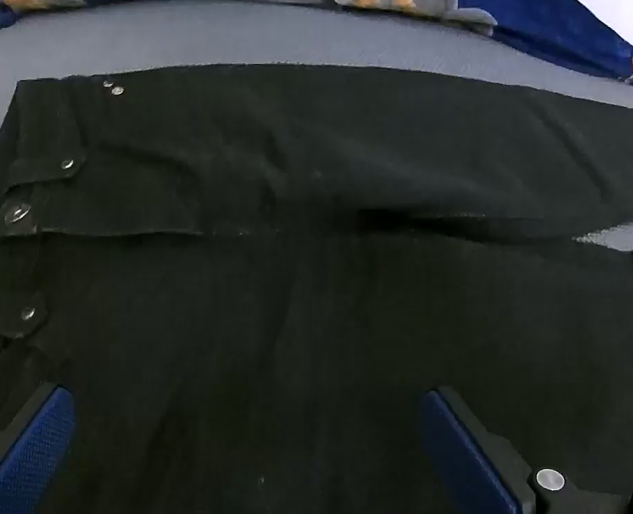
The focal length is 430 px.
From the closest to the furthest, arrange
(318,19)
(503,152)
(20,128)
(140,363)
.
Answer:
(140,363) < (20,128) < (503,152) < (318,19)

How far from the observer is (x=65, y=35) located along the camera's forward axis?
396 millimetres

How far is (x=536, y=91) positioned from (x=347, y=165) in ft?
1.017

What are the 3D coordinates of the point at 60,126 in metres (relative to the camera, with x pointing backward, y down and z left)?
(-0.275, -0.102, 0.190)

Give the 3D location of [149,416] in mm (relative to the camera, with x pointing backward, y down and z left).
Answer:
(-174, 72, 73)

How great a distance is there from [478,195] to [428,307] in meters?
0.091

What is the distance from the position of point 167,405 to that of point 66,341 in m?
0.062

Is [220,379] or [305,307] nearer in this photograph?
[220,379]

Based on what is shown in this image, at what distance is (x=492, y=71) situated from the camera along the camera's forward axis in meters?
0.434

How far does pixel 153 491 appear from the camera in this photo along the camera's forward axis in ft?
0.509

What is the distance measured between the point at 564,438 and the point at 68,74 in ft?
1.612

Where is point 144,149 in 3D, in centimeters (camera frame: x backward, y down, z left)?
(-26.2, -7.2, 11.2)

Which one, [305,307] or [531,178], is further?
[531,178]

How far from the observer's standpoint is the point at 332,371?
0.203m

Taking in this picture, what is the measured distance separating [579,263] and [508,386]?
124mm

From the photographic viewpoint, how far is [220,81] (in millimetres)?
335

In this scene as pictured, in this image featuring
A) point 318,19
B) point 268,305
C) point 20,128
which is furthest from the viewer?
point 318,19

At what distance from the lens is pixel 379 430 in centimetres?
18.8

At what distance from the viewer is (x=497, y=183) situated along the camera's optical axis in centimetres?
29.9

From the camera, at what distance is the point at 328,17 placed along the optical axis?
0.459 m

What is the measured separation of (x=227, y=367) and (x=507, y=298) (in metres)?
0.168

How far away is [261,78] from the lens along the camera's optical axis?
0.346 metres

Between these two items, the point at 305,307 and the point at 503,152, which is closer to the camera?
the point at 305,307
